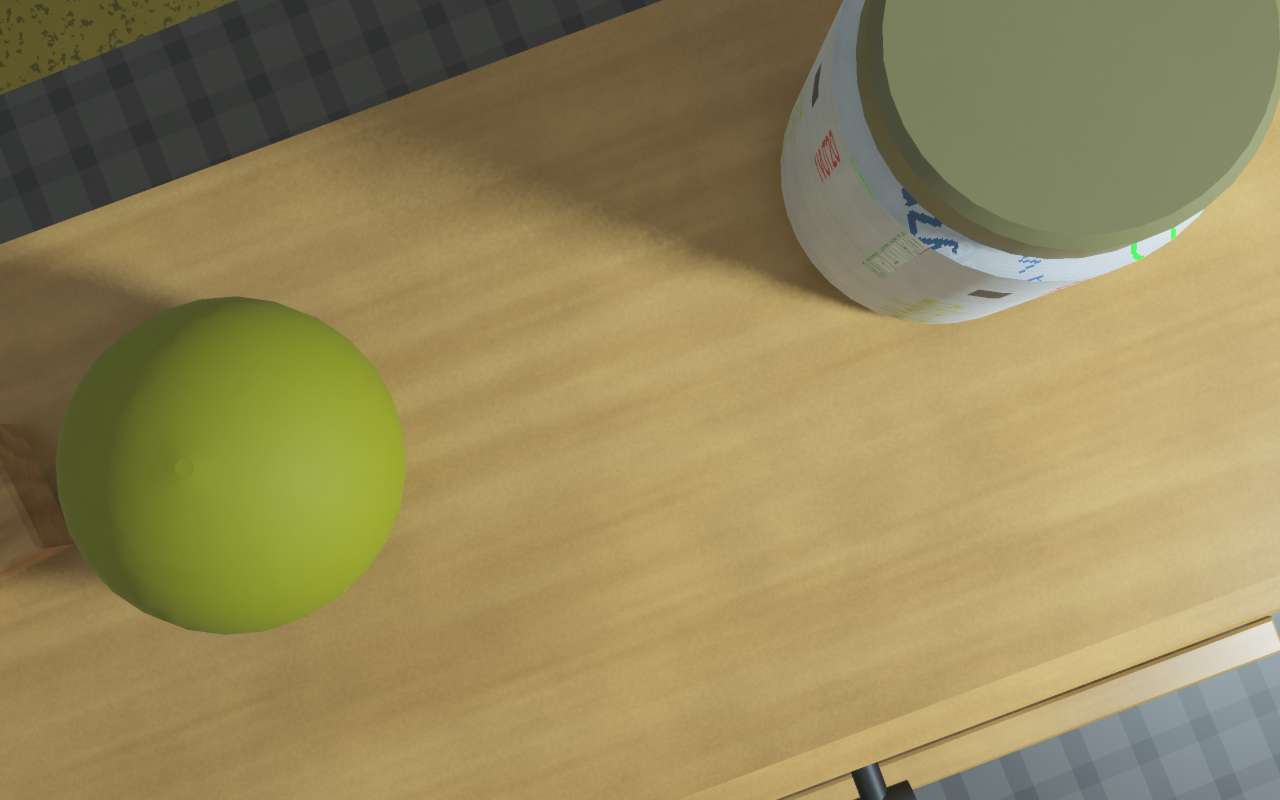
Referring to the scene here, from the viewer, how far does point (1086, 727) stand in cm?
64.4

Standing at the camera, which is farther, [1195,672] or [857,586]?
[1195,672]

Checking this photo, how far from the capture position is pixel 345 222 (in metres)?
0.330

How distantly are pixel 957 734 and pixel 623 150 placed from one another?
0.851 feet

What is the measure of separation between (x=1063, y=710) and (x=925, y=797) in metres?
0.164

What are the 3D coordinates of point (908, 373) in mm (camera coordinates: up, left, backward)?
(6, -60, -329)

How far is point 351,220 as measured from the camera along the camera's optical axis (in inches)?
13.00

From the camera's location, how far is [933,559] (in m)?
0.328

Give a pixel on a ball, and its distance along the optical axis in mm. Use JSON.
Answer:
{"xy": [230, 465], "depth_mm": 263}

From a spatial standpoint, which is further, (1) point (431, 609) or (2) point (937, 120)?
(1) point (431, 609)

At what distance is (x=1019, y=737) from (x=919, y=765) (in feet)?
0.114

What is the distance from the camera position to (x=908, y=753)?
1.625 ft

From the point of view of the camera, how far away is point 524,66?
1.086 feet

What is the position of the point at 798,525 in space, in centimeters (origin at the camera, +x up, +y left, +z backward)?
(-2.8, -3.5, -32.8)

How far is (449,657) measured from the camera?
0.328 metres

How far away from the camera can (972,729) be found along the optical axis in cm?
49.5

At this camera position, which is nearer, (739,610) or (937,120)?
(937,120)

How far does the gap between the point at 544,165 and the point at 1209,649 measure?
0.301 meters
